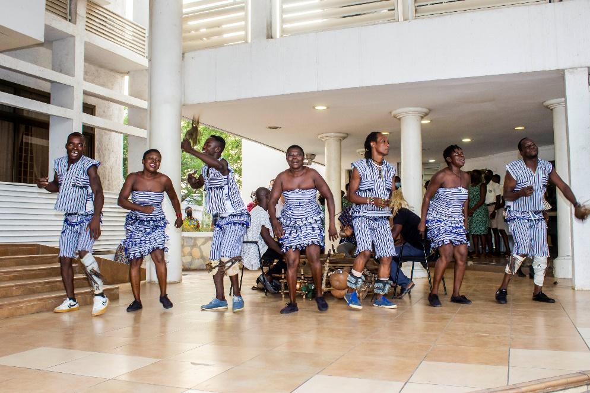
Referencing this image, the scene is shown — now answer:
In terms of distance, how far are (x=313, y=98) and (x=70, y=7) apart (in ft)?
16.2

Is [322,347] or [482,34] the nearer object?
[322,347]

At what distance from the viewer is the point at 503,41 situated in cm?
756

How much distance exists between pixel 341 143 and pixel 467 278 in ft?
17.6

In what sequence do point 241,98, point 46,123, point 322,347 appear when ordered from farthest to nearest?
point 46,123 → point 241,98 → point 322,347

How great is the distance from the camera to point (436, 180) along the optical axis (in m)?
6.07

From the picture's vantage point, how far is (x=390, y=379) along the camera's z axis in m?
3.06

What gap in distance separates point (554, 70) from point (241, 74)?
15.3 ft

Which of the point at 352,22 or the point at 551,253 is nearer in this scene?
the point at 352,22

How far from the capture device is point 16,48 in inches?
302

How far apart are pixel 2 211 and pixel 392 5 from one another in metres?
6.76

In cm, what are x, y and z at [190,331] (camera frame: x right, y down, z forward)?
(-87, 113, 457)

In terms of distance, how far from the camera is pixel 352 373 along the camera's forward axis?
3.19m

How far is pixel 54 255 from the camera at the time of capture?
7570 mm

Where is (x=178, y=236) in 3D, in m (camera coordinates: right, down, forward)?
(-1.92, 0.65, 8.98)

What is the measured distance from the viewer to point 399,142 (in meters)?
14.0

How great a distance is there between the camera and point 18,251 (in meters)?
7.47

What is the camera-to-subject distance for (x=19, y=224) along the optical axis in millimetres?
8656

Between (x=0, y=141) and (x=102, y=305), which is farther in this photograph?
(x=0, y=141)

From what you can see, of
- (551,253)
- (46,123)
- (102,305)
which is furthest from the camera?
(551,253)

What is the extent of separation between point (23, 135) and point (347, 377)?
361 inches

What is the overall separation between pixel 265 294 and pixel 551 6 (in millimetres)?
5493

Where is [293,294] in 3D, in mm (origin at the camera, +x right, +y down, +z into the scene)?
(-15, 1016, 5637)
